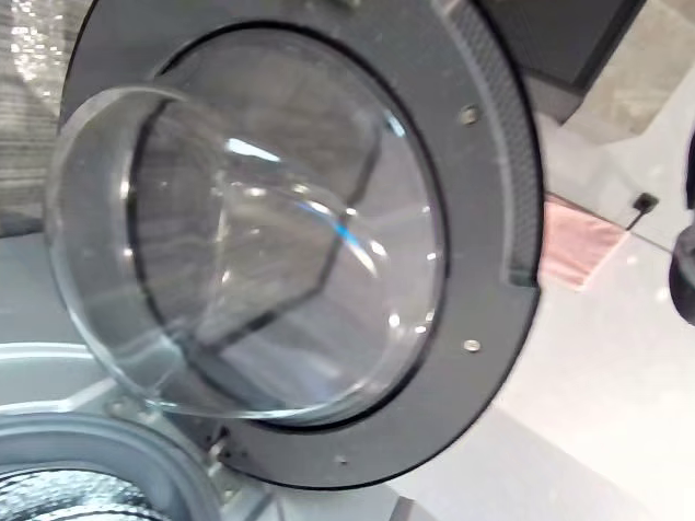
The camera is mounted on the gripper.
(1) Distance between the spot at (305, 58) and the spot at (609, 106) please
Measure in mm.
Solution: Best guess: 972 millimetres.
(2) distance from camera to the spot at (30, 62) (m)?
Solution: Maybe 0.39 metres.
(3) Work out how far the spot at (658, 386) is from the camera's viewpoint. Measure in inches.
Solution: The camera is 33 inches from the spot at (658, 386).
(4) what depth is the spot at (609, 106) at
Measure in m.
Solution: It's 0.80 metres away.
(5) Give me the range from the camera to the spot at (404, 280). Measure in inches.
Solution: Around 6 inches.
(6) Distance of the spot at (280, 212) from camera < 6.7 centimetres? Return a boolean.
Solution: false
